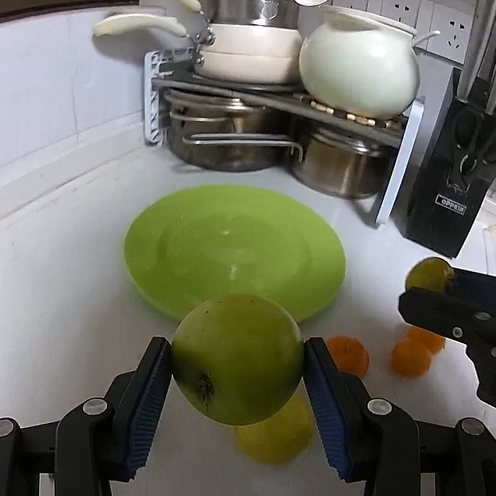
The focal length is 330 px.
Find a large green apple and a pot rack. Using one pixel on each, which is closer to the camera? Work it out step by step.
Large green apple: pixel (236, 359), depth ≈ 9.7 cm
Pot rack: pixel (276, 97), depth ≈ 38.2 cm
Comparison: 9.7 < 38.2
Answer: large green apple
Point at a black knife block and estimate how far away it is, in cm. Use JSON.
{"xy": [463, 176], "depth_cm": 31.6}
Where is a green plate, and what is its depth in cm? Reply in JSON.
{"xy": [235, 251], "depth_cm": 33.8}
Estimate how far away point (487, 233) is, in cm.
44.1
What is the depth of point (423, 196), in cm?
35.7
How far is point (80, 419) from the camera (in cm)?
6.7
